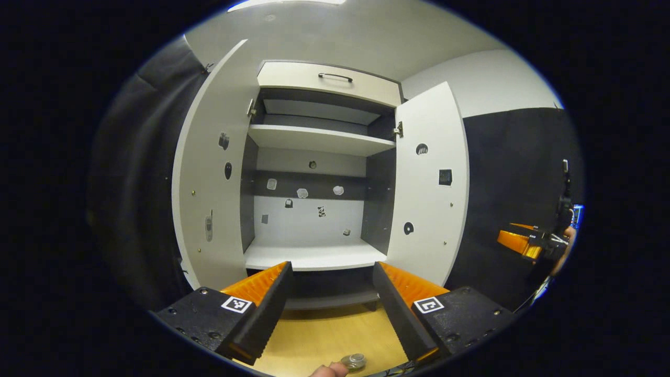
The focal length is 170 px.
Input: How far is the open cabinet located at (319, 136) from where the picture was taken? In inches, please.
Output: 19.1 in
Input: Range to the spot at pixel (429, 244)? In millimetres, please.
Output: 333 mm
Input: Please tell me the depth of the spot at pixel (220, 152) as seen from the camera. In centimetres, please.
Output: 24.0 cm
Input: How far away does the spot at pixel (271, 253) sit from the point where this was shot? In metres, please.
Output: 0.516 m
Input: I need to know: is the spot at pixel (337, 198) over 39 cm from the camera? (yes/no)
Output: Yes
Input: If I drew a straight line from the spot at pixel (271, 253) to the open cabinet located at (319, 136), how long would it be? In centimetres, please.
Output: 46.9 cm
